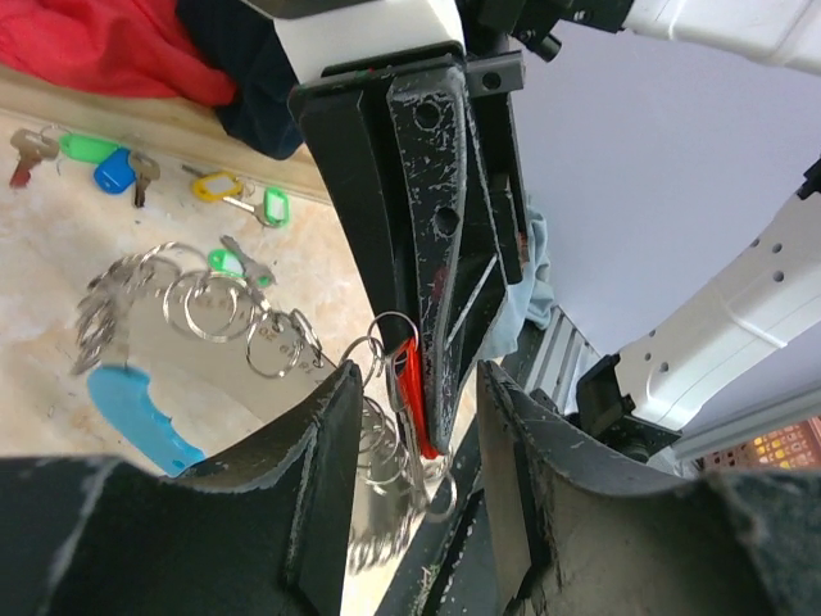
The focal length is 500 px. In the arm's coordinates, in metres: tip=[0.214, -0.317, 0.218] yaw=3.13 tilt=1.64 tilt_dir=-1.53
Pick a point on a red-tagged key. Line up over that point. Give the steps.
Red-tagged key: at (408, 362)
Going straight down, the gripper lands at: (179, 558)
Error right in the picture ≈ 0.004 m
Error up in the picture ≈ 0.013 m
Picture right, in the arm's axes = (cos(yaw), sin(yaw)) = (cos(3.13), sin(3.13)) = (-1.000, 0.012)
Picture up, in the arm's axes = (-sin(yaw), cos(yaw)) = (-0.012, -1.000)
Move = error right * picture right + error up * picture up = 0.004 * (-1.000, 0.012) + 0.013 * (-0.012, -1.000) = (-0.004, -0.013) m
Target = tip + move = (0.214, -0.317) + (-0.004, -0.013) = (0.210, -0.330) m
Length of the move = sqrt((-0.004)^2 + (-0.013)^2) = 0.014 m
Lined up to begin with (within 0.02 m)? 0.014 < 0.02, so yes
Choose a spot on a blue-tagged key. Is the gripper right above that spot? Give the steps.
Blue-tagged key: at (116, 176)
Going straight down, the gripper lands at: (179, 558)
Error right in the picture ≈ -0.131 m
Error up in the picture ≈ 0.224 m
Picture right, in the arm's axes = (cos(yaw), sin(yaw)) = (cos(3.13), sin(3.13)) = (-1.000, 0.012)
Picture up, in the arm's axes = (-sin(yaw), cos(yaw)) = (-0.012, -1.000)
Move = error right * picture right + error up * picture up = -0.131 * (-1.000, 0.012) + 0.224 * (-0.012, -1.000) = (0.128, -0.226) m
Target = tip + move = (0.214, -0.317) + (0.128, -0.226) = (0.342, -0.543) m
Length of the move = sqrt(0.128^2 + (-0.226)^2) = 0.260 m
Lined up (within 0.02 m)? 0.260 >= 0.02, so no
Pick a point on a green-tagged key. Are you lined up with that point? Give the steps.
Green-tagged key: at (84, 148)
Going straight down, the gripper lands at: (179, 558)
Error right in the picture ≈ -0.158 m
Error up in the picture ≈ 0.234 m
Picture right, in the arm's axes = (cos(yaw), sin(yaw)) = (cos(3.13), sin(3.13)) = (-1.000, 0.012)
Picture up, in the arm's axes = (-sin(yaw), cos(yaw)) = (-0.012, -1.000)
Move = error right * picture right + error up * picture up = -0.158 * (-1.000, 0.012) + 0.234 * (-0.012, -1.000) = (0.155, -0.236) m
Target = tip + move = (0.214, -0.317) + (0.155, -0.236) = (0.369, -0.553) m
Length of the move = sqrt(0.155^2 + (-0.236)^2) = 0.282 m
Lined up (within 0.02 m)? 0.282 >= 0.02, so no
